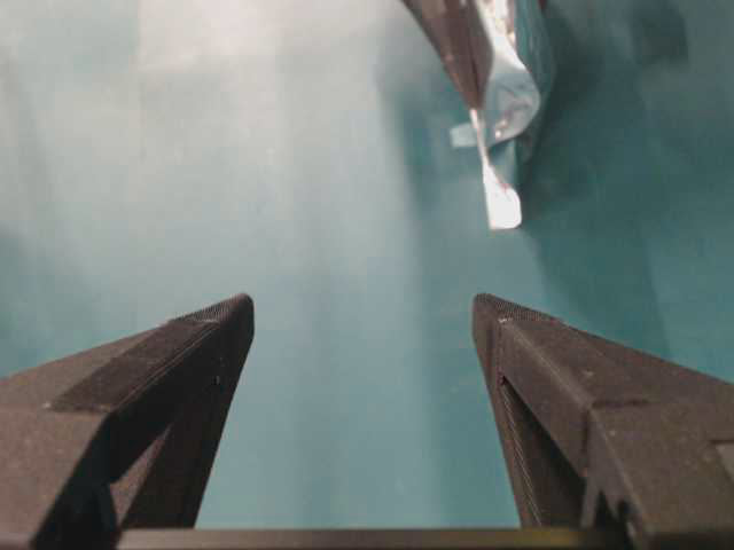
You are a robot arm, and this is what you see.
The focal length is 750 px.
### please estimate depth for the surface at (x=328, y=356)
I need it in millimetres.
The depth is 224 mm.

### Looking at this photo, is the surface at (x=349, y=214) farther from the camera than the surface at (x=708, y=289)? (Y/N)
Y.

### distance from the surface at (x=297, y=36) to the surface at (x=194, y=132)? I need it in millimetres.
Somewhere around 48 mm.

